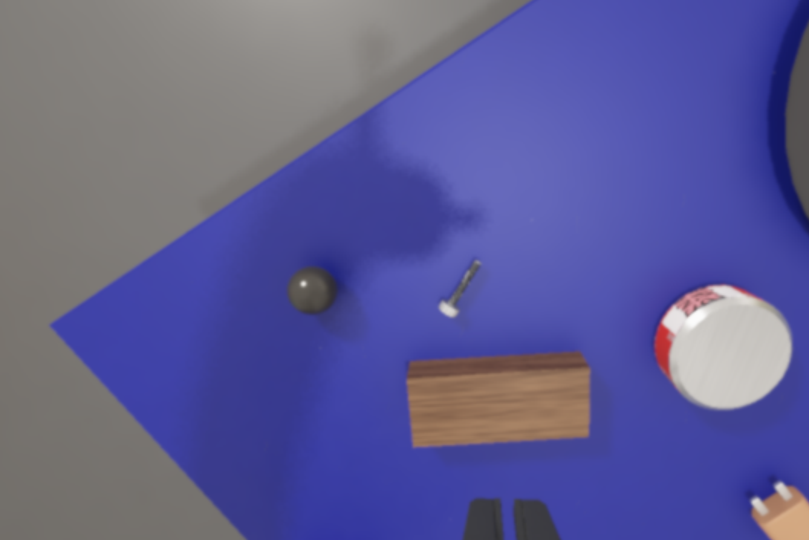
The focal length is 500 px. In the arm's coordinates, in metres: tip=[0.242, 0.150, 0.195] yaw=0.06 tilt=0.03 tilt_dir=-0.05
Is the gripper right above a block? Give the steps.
Block: pixel (499, 398)
Where the gripper would land: (472, 255)
Error right in the picture ≈ 0.020 m
Error up in the picture ≈ -0.097 m
Picture right, in the arm's axes = (cos(yaw), sin(yaw)) = (cos(0.06), sin(0.06)) = (0.998, 0.060)
Picture up, in the arm's axes = (-sin(yaw), cos(yaw)) = (-0.060, 0.998)
Move = error right · picture right + error up · picture up = 0.020 · (0.998, 0.060) + (-0.097) · (-0.060, 0.998) = (0.026, -0.096) m
Goal = tip + move = (0.242, 0.150) + (0.026, -0.096) = (0.268, 0.054) m
Distance to move = √(0.026² + (-0.096)²) = 0.099 m
Lined up (within 0.02 m)? 0.099 ≥ 0.02, so no
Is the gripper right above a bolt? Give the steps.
Bolt: pixel (451, 303)
Where the gripper would land: (472, 255)
Error right in the picture ≈ -0.014 m
Error up in the picture ≈ -0.033 m
Picture right, in the arm's axes = (cos(yaw), sin(yaw)) = (cos(0.06), sin(0.06)) = (0.998, 0.060)
Picture up, in the arm's axes = (-sin(yaw), cos(yaw)) = (-0.060, 0.998)
Move = error right · picture right + error up · picture up = -0.014 · (0.998, 0.060) + (-0.033) · (-0.060, 0.998) = (-0.012, -0.034) m
Goal = tip + move = (0.242, 0.150) + (-0.012, -0.034) = (0.230, 0.116) m
Distance to move = √((-0.012)² + (-0.034)²) = 0.036 m
Lined up (within 0.02 m)? 0.036 ≥ 0.02, so no
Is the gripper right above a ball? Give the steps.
Ball: pixel (312, 289)
Where the gripper would land: (472, 255)
Error right in the picture ≈ -0.105 m
Error up in the picture ≈ -0.018 m
Picture right, in the arm's axes = (cos(yaw), sin(yaw)) = (cos(0.06), sin(0.06)) = (0.998, 0.060)
Picture up, in the arm's axes = (-sin(yaw), cos(yaw)) = (-0.060, 0.998)
Move = error right · picture right + error up · picture up = -0.105 · (0.998, 0.060) + (-0.018) · (-0.060, 0.998) = (-0.104, -0.024) m
Goal = tip + move = (0.242, 0.150) + (-0.104, -0.024) = (0.138, 0.126) m
Distance to move = √((-0.104)² + (-0.024)²) = 0.107 m
Lined up (within 0.02 m)? 0.107 ≥ 0.02, so no
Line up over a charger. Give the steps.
Charger: pixel (789, 522)
Where the gripper would land: (472, 255)
Error right in the picture ≈ 0.257 m
Error up in the picture ≈ -0.209 m
Picture right, in the arm's axes = (cos(yaw), sin(yaw)) = (cos(0.06), sin(0.06)) = (0.998, 0.060)
Picture up, in the arm's axes = (-sin(yaw), cos(yaw)) = (-0.060, 0.998)
Move = error right · picture right + error up · picture up = 0.257 · (0.998, 0.060) + (-0.209) · (-0.060, 0.998) = (0.269, -0.193) m
Goal = tip + move = (0.242, 0.150) + (0.269, -0.193) = (0.511, -0.043) m
Distance to move = √(0.269² + (-0.193)²) = 0.331 m
Lined up already (within 0.02 m)? 0.331 ≥ 0.02, so no
